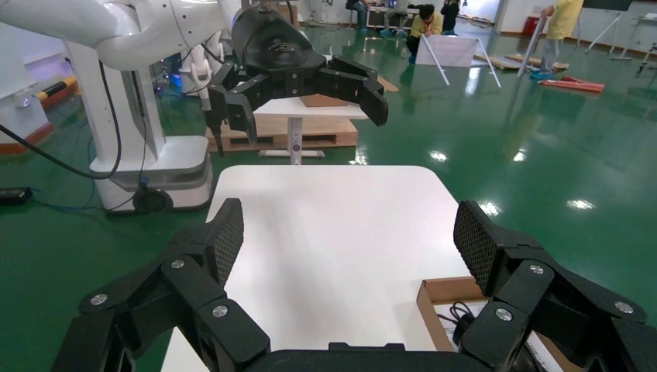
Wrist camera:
Of pixel 376,147 and pixel 166,191, the camera is closer to pixel 166,191.
The segment joining pixel 376,147 and pixel 331,258 has a length of 2.1m.
The distance between the camera and pixel 613,285 comes out to 1.6m.
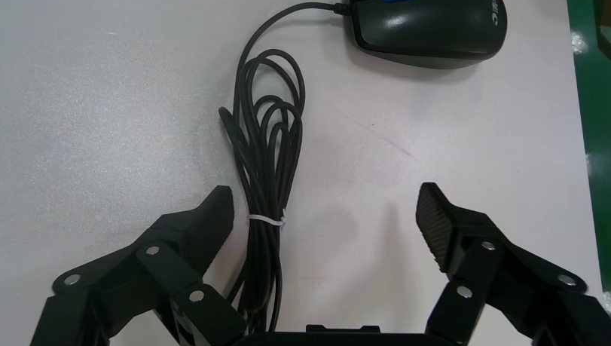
Of pixel 417,174 and pixel 190,107, the camera is closer to pixel 190,107.
The segment joining pixel 417,174 and pixel 563,24 has a length of 0.2m.
The distance between the camera and pixel 400,179 comes out to 0.2m.
